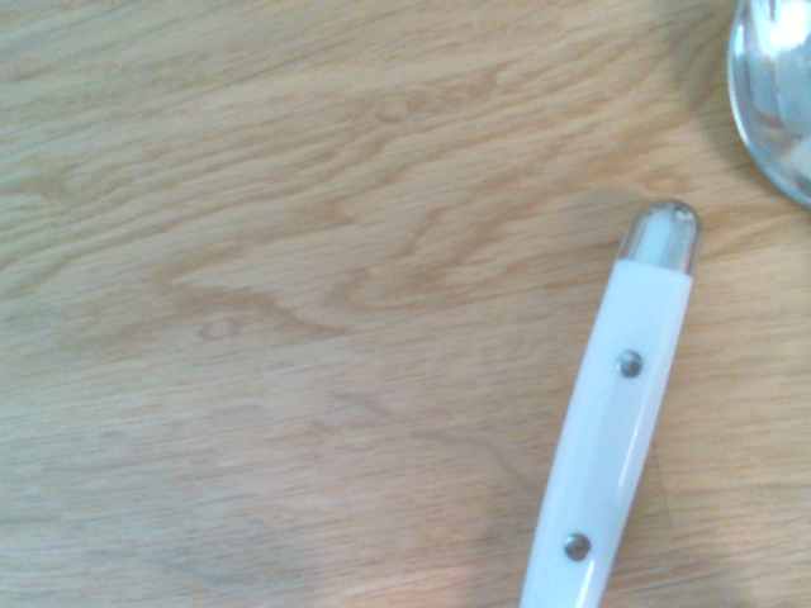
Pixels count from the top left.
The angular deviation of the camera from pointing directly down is 9 deg.
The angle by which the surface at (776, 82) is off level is 39 deg.
